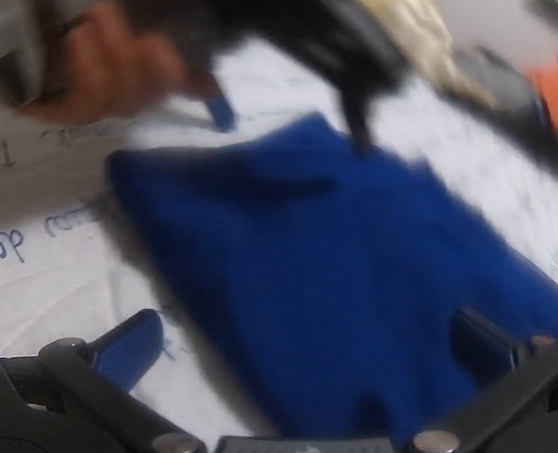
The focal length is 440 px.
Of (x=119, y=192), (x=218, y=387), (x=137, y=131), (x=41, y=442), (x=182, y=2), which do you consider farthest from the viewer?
(x=137, y=131)

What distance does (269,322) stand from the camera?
183 mm

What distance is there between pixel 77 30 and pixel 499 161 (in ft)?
1.784

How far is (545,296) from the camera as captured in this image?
0.286m

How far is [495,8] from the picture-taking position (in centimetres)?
181.4

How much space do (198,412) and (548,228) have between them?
43.8 centimetres

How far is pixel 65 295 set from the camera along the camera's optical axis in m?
0.156

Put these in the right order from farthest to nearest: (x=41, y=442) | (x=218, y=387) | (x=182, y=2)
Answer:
(x=182, y=2), (x=218, y=387), (x=41, y=442)

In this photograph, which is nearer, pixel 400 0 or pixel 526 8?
pixel 400 0

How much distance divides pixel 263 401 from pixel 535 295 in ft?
0.742

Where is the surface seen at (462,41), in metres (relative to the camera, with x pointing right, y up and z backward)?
(0.909, 0.921, -1.955)

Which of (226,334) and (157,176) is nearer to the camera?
(226,334)

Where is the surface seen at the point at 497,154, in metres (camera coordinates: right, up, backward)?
(0.308, 0.100, -0.571)

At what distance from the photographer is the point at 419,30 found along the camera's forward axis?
72.8 centimetres

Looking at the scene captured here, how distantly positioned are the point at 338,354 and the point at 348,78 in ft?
0.433

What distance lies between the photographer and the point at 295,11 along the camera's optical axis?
0.635 feet

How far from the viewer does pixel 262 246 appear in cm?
21.4

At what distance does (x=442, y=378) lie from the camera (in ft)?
0.622

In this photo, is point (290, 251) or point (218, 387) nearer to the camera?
point (218, 387)

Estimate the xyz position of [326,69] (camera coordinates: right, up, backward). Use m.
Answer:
(0.023, 0.079, -0.214)

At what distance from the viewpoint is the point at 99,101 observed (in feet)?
0.561

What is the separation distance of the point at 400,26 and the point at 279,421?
74.5 cm

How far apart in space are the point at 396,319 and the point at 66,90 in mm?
185
